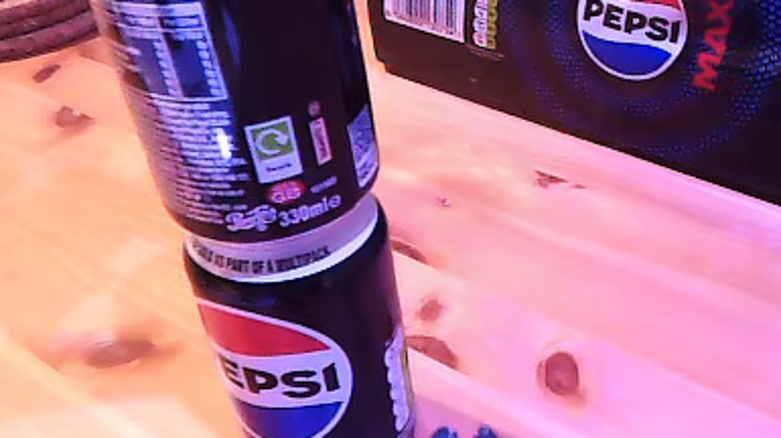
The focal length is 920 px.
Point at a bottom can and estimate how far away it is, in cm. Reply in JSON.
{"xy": [307, 341], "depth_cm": 27.9}
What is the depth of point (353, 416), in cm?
30.7
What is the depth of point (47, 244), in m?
0.461
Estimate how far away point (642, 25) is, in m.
0.441
